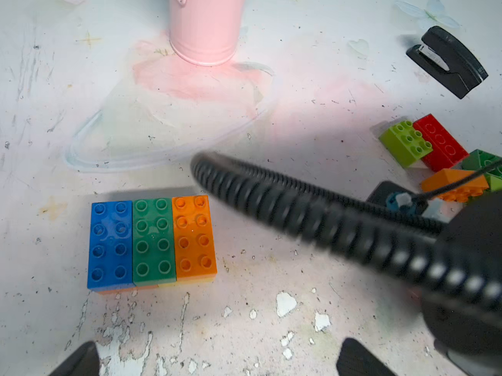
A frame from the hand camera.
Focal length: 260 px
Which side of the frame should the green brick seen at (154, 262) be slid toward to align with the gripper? right
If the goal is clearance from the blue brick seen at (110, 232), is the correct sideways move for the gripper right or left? right
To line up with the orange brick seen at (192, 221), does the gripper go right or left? left
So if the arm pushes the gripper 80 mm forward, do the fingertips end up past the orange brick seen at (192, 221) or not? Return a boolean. false
